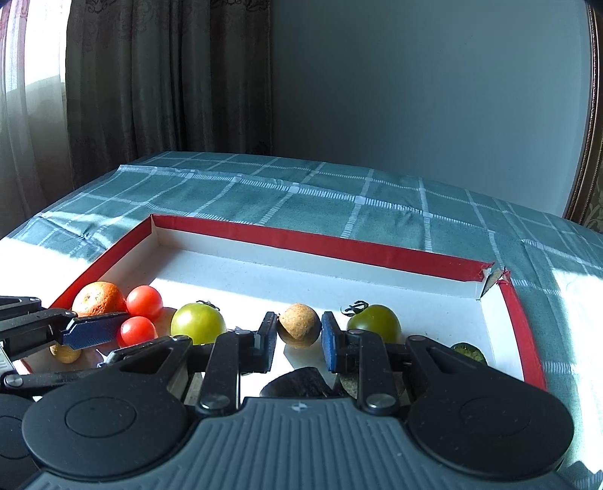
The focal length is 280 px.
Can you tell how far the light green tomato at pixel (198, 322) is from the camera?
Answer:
Roughly 14.9 cm
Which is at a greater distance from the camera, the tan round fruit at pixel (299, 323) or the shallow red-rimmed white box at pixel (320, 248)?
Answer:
The shallow red-rimmed white box
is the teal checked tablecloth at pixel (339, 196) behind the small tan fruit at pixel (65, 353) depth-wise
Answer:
Yep
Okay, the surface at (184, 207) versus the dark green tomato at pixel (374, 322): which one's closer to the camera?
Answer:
The dark green tomato at pixel (374, 322)
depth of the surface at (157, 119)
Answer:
Roughly 70.8 cm
